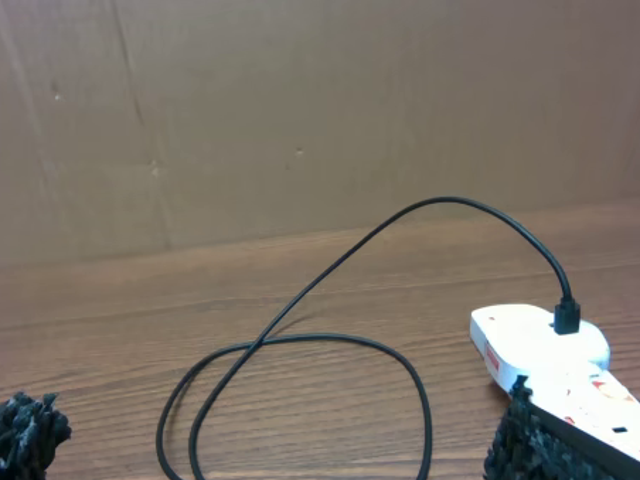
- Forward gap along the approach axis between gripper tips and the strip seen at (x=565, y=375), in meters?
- 0.155 m
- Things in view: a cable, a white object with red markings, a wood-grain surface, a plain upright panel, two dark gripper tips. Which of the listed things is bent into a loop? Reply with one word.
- Cable
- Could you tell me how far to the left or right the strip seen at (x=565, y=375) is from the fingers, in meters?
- 0.177 m to the right
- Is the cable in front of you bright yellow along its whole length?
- No, it's black.
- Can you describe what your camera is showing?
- A looped cable lies on a wood-grain surface with one end plugged into a white object on the right, and dark, rough gripper tips show at the bottom edges.
